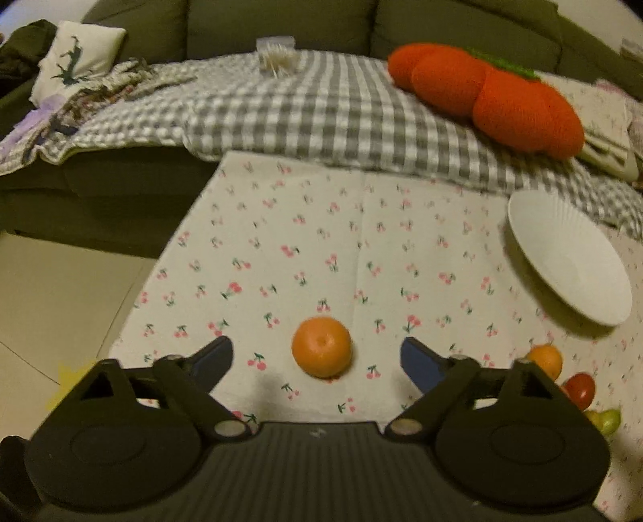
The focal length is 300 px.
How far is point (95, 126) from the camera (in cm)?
39.5
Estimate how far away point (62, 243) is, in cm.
68.2
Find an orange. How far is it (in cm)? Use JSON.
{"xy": [322, 347], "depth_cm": 18.6}
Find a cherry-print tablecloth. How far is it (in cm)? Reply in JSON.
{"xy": [321, 240], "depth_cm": 28.6}
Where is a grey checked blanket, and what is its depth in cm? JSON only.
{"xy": [321, 108], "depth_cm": 35.4}
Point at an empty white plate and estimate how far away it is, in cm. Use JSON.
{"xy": [567, 257], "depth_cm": 28.7}
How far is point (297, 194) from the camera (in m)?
0.331
